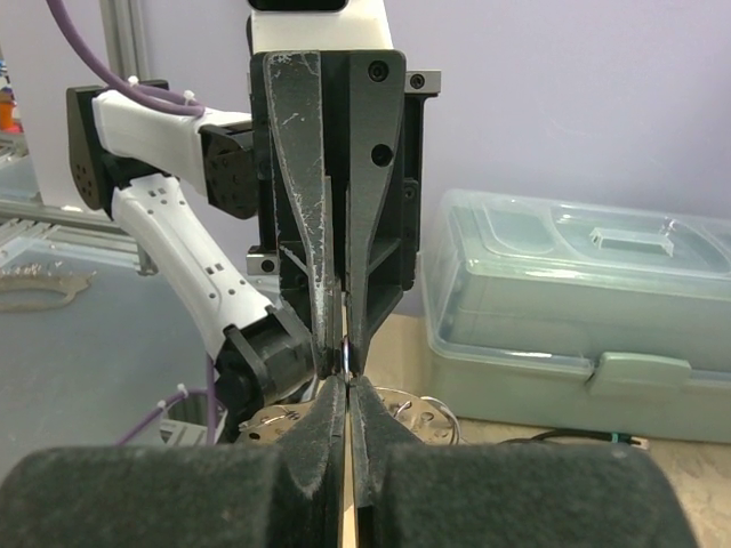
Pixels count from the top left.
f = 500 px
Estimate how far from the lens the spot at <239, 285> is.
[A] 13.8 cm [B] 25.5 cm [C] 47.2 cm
C

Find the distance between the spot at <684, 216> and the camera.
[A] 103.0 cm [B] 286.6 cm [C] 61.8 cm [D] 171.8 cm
C

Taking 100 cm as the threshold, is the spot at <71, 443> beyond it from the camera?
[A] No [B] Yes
A

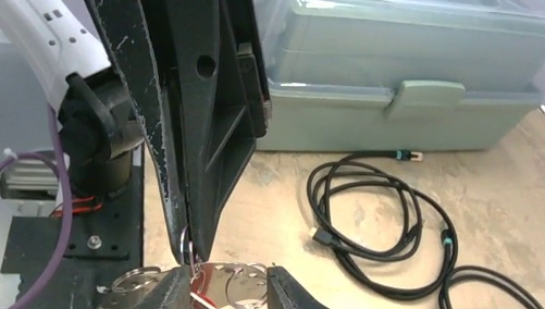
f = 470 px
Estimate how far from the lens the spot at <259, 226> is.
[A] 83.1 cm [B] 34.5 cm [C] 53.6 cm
C

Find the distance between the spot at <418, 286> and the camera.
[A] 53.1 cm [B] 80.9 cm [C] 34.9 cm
A

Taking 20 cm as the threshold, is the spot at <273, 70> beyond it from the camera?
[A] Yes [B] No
A

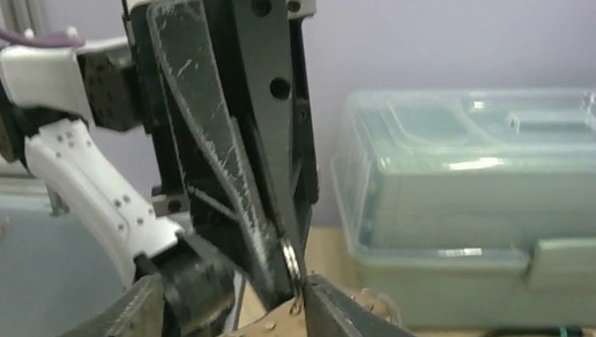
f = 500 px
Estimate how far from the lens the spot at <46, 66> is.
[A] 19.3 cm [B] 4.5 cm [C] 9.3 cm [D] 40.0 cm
D

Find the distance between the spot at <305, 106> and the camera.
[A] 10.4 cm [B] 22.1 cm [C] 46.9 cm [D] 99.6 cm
B

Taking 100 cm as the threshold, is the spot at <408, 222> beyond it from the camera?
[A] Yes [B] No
B

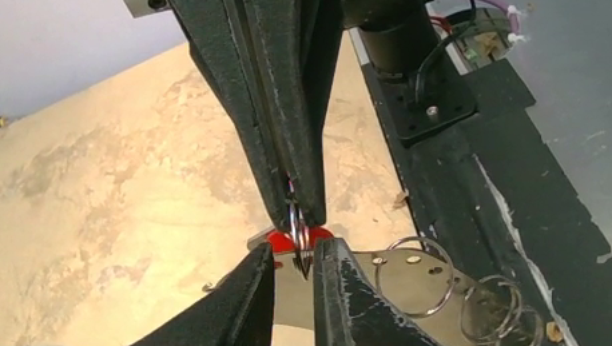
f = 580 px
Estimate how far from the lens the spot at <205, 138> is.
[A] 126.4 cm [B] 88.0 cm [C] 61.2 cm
C

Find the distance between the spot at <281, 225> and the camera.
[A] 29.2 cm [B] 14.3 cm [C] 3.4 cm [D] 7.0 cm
B

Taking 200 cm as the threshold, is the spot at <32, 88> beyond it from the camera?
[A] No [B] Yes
A

